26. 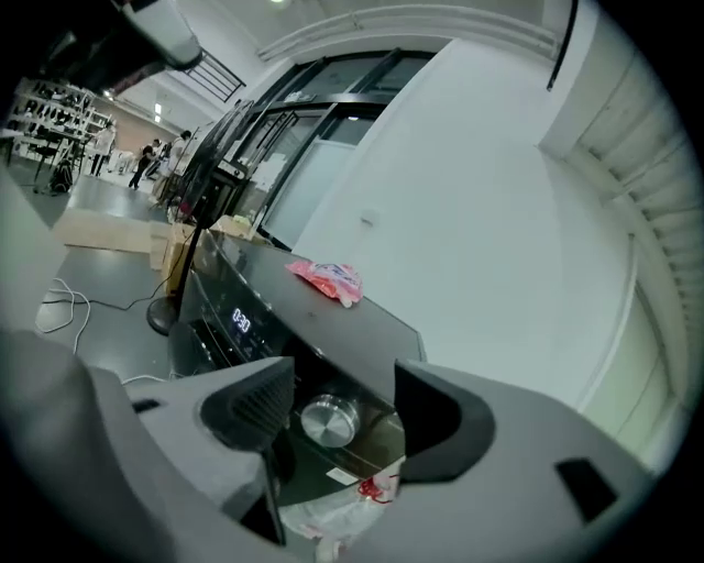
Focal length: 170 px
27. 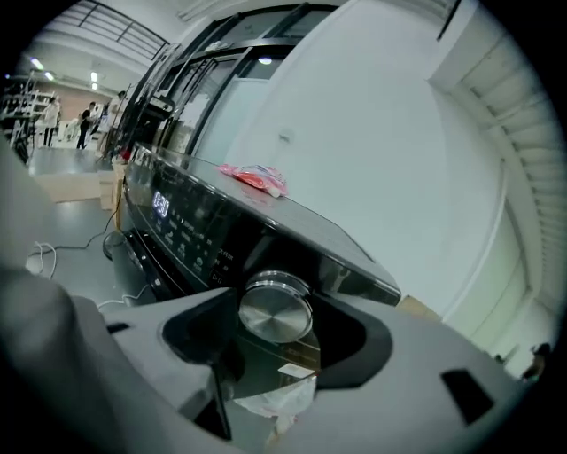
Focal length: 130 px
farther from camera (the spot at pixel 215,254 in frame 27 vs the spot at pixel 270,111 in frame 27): spot at pixel 270,111 in frame 27
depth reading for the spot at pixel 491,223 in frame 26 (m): 0.70
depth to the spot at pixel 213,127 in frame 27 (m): 1.35
